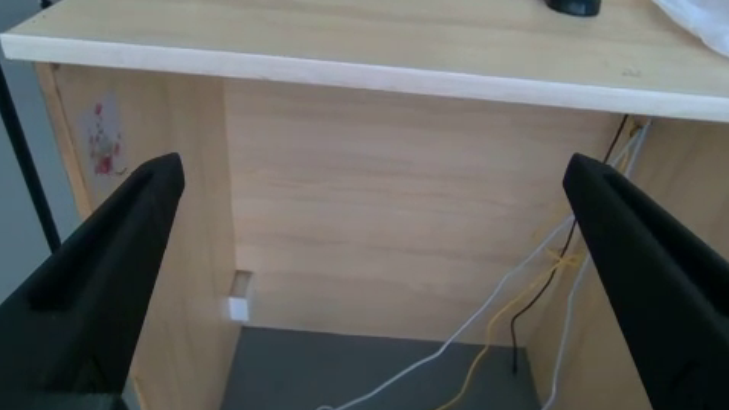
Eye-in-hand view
1. Does pixel column 360, row 169 lie farther from the camera than pixel column 392, row 395?
No.
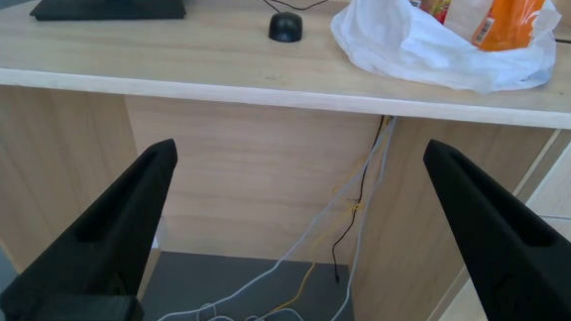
2. Does pixel column 263, row 314 lie farther from the camera than pixel column 441, row 233?
Yes.
